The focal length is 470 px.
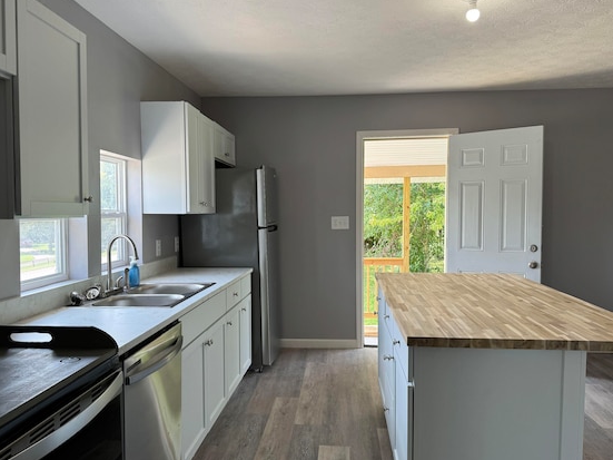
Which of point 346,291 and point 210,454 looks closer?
point 210,454

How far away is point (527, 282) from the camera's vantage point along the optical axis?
9.51 ft

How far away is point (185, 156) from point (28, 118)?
161 centimetres

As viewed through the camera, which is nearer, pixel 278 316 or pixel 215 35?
pixel 215 35

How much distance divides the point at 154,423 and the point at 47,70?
1.36 metres

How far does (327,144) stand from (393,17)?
1.82 metres

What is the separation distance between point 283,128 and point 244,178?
96 cm

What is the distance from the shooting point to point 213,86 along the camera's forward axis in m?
4.08

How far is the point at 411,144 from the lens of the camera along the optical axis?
254 inches

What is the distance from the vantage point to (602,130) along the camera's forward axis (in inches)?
166

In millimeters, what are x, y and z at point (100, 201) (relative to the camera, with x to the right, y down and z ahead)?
(-1220, -171, 2759)

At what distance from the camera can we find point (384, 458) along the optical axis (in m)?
2.40

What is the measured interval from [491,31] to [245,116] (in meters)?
2.32

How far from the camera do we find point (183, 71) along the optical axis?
12.0ft

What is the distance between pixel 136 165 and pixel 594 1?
9.39 feet

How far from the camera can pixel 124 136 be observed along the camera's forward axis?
2936 mm

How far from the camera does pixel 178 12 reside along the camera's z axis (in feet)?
8.44

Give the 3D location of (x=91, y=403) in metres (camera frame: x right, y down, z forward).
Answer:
(-0.60, 0.48, 1.28)

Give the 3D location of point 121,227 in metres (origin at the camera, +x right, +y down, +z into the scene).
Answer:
(-1.23, -0.01, 3.11)

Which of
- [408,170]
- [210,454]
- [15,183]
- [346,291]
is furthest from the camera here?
[408,170]

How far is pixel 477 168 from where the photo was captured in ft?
13.5

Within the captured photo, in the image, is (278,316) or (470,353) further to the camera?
(278,316)

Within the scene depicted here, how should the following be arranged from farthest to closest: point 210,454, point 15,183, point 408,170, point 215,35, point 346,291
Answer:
point 408,170
point 346,291
point 215,35
point 210,454
point 15,183
